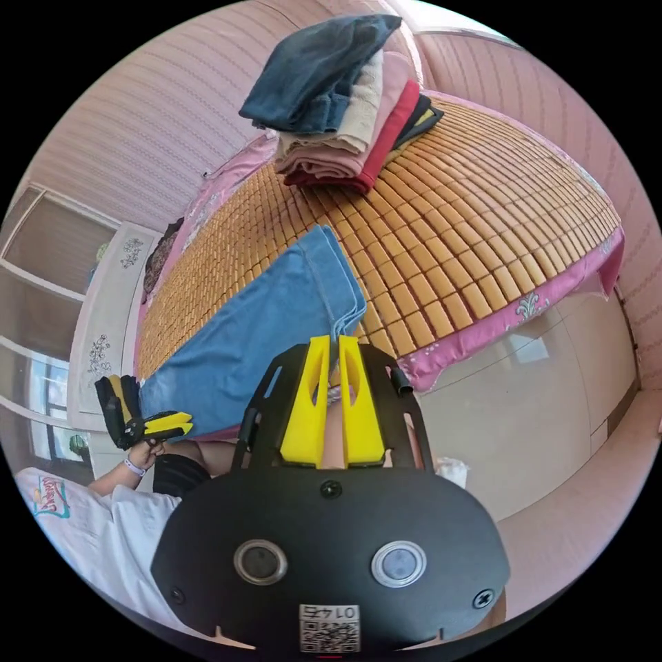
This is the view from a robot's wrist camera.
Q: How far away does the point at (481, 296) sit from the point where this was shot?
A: Depth: 6.6 in.
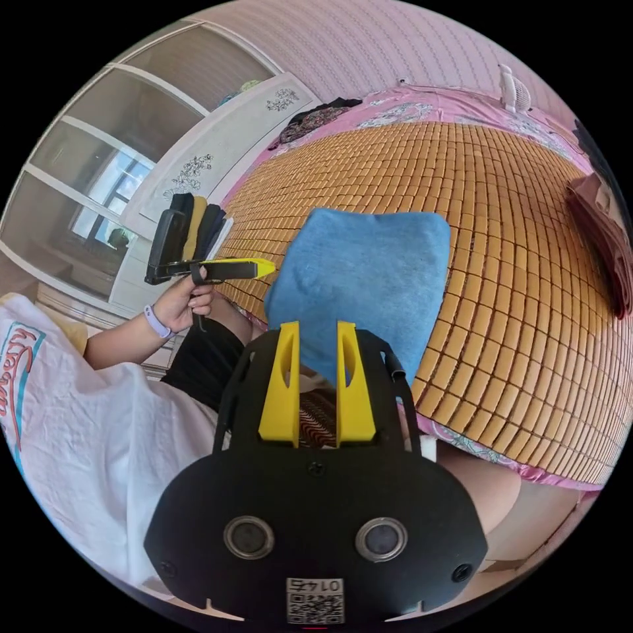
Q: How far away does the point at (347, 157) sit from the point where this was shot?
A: Depth: 16.4 in.
